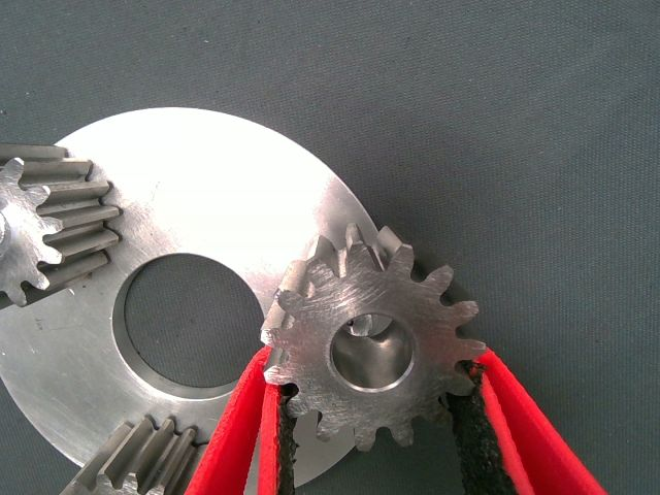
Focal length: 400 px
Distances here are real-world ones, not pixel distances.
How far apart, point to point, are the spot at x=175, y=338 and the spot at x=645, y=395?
Somewhere around 163mm.
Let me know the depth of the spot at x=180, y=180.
115mm.
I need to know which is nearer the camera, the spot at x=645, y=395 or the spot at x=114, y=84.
That would be the spot at x=114, y=84.
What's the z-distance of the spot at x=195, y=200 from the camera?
The spot at x=195, y=200 sits about 117mm away.
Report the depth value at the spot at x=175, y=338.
Depth: 133mm.
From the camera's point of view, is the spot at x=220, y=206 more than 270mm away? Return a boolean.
false
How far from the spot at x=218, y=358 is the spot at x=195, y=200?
Estimated: 54mm.
